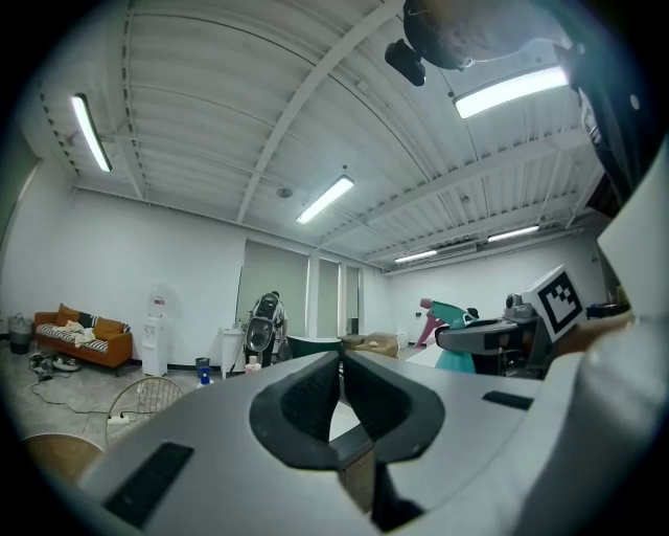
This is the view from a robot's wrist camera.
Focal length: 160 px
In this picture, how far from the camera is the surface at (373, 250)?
4.3 m
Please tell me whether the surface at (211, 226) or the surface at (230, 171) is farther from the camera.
the surface at (211, 226)
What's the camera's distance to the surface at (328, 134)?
1.3 m
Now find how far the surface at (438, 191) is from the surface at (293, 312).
3.4 m
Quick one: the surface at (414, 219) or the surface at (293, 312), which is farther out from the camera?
the surface at (293, 312)
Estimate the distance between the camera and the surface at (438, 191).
1.8 m
